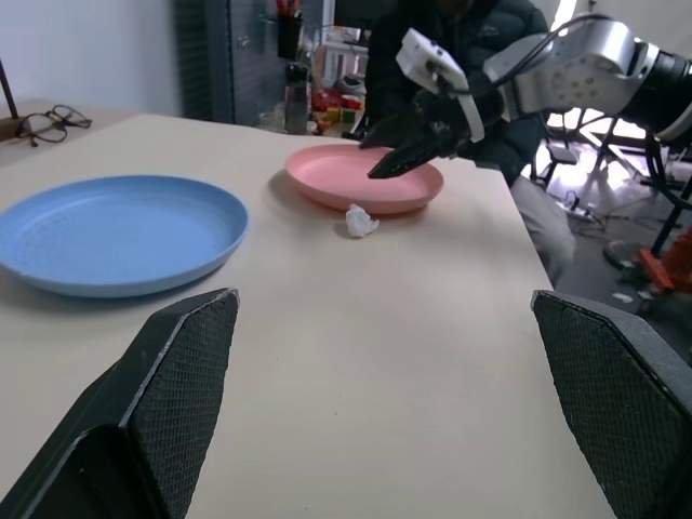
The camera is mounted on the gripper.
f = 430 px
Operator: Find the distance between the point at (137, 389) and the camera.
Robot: about 0.061 m
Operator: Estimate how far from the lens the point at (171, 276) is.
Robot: about 0.289 m
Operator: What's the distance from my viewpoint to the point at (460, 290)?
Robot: about 0.348 m
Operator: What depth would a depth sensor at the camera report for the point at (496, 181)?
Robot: about 0.586 m
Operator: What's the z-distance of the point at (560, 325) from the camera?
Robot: about 0.086 m
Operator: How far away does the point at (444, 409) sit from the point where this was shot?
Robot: about 0.241 m
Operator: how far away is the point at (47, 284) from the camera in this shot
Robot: about 0.267 m
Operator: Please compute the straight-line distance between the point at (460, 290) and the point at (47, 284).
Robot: about 0.295 m
